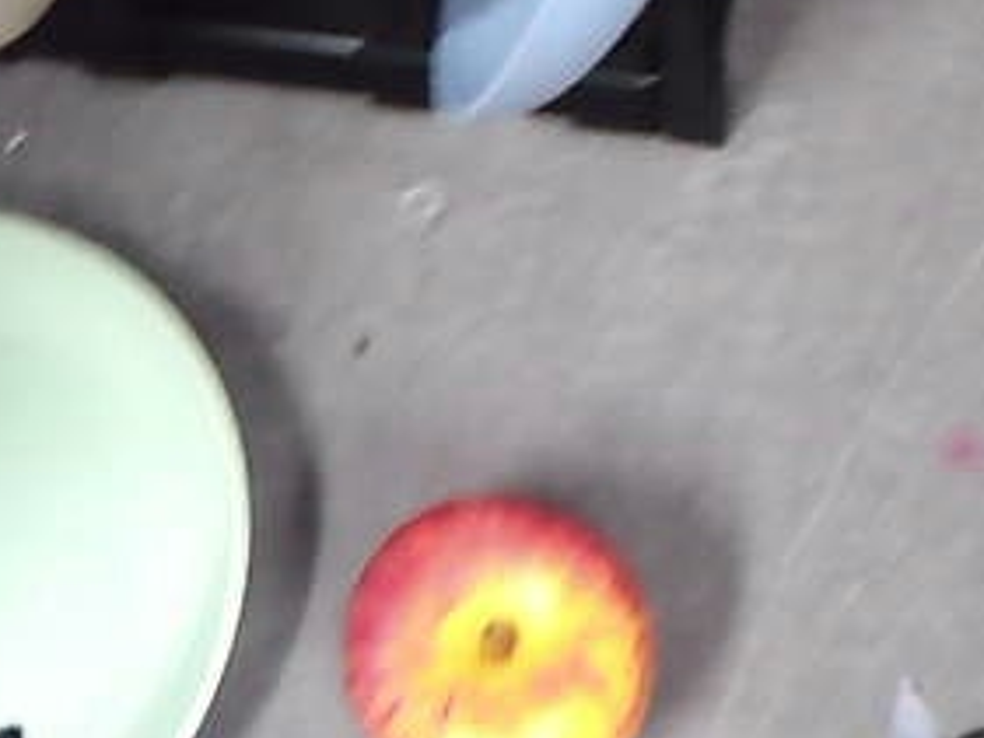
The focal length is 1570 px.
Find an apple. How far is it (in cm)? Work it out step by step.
Location: (499, 620)
Edge pixels: (344, 655), (653, 655)
Size in the image = 653 - 344 = 309 px
Actual size ≈ 6.6 cm
Depth = focal length * actual size / size in the image = 1570 * 6.6 / 309 = 33.5 cm
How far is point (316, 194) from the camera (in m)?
0.445
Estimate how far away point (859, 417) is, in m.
0.395
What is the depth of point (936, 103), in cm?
41.0
